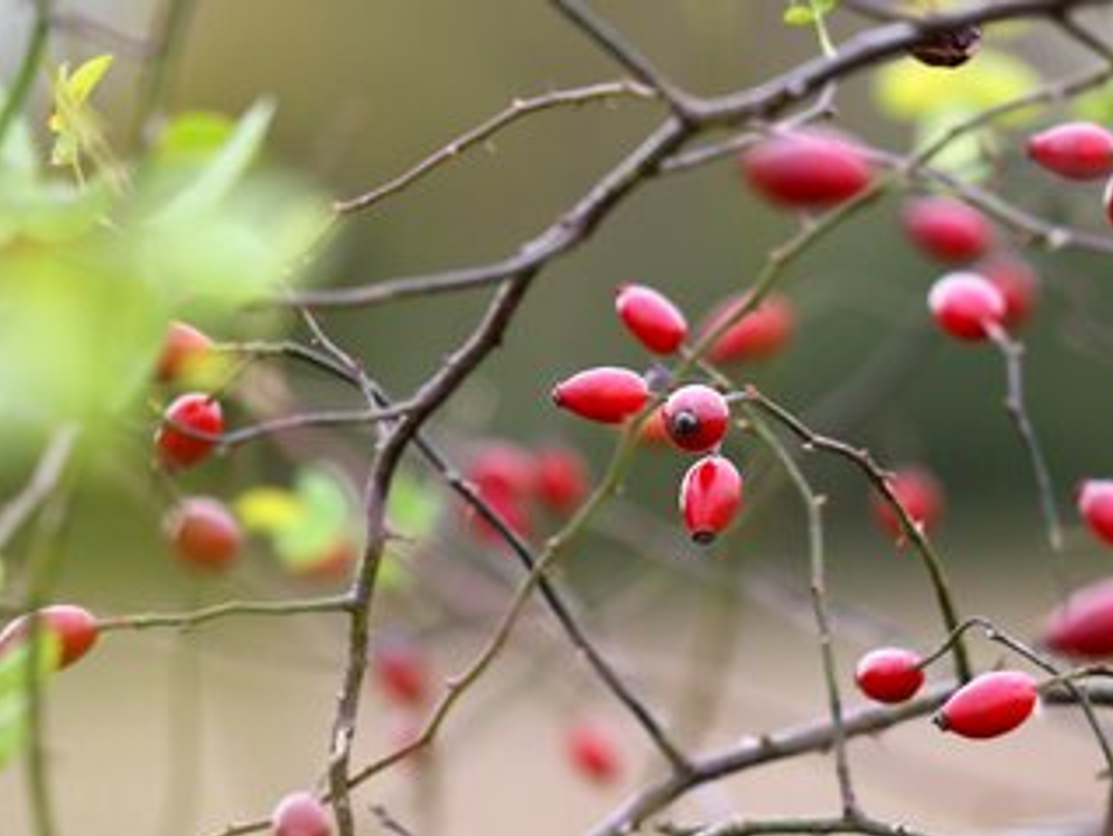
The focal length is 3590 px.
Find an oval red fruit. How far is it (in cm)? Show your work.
Pixel: (806, 169)
Opposite edges: (743, 166), (869, 169)
Apparent size = √((869 - 743)² + (169 - 166)²) = 126 px
Real size ≈ 2.1 cm
Distance from the camera = focal length · real size / apparent size = 3590 · 2.1 / 126 = 59.8 cm
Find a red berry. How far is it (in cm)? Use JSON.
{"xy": [1107, 617], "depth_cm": 52.7}
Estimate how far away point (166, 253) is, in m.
0.362
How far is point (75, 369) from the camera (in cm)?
34.7
